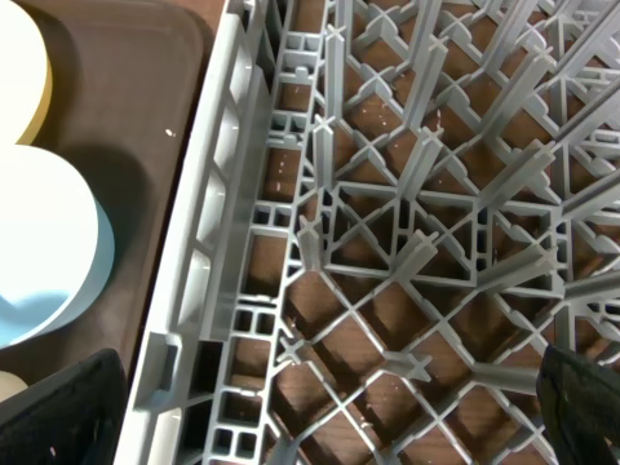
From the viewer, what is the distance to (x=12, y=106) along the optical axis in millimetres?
308

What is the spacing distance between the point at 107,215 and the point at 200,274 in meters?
0.123

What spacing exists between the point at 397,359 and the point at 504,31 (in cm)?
21.7

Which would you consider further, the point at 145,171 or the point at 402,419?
the point at 145,171

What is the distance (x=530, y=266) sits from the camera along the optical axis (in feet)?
0.619

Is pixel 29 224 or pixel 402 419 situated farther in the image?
pixel 29 224

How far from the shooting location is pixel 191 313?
0.656ft

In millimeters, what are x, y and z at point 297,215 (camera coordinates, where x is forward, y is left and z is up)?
(275, 8, 11)

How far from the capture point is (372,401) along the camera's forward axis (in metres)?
0.254

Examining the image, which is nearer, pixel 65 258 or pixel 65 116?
pixel 65 258

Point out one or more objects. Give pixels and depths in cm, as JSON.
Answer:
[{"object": "brown tray", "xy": [173, 78], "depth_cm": 32.0}]

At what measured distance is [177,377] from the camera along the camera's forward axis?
0.186 meters

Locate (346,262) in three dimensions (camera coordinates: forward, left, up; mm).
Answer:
(268, -24, -19)

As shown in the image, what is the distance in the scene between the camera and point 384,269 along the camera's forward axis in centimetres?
26.6

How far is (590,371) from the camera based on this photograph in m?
0.077

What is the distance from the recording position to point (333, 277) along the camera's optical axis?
0.268 meters

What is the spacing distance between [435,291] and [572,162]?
134mm

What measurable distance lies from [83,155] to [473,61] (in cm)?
29.3
